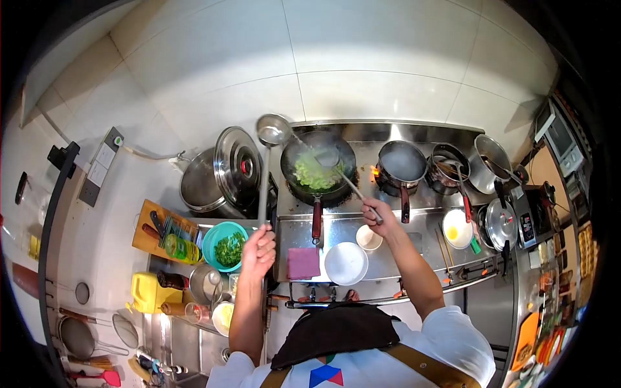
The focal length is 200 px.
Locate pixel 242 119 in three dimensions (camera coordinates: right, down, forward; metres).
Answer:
(-0.316, -0.402, 0.967)

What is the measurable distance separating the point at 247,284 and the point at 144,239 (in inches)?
23.20

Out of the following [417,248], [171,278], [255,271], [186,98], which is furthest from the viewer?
[186,98]

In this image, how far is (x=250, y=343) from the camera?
0.378m

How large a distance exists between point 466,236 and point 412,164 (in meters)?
0.446

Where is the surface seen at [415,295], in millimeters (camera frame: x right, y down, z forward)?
(280, 248, 389)

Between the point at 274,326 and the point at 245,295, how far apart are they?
133.4 cm

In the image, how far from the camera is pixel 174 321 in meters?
0.768

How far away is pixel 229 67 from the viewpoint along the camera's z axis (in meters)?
0.728

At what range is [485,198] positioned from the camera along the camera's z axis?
78.0cm

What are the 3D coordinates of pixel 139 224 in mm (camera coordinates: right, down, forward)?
(-696, 124, 631)

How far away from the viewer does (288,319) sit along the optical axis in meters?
1.405

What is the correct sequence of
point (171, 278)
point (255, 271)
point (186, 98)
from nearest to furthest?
1. point (255, 271)
2. point (171, 278)
3. point (186, 98)

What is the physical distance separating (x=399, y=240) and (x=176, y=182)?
1.175 m

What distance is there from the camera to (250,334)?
0.389m

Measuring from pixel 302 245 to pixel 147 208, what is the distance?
2.404 feet

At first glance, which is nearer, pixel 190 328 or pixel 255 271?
pixel 255 271

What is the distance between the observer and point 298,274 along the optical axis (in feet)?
2.604

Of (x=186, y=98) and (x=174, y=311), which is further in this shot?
(x=186, y=98)

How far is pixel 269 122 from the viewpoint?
734 mm

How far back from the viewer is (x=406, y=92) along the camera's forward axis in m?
0.675

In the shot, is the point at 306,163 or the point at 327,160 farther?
the point at 306,163

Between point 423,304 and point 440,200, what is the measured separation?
0.684 m
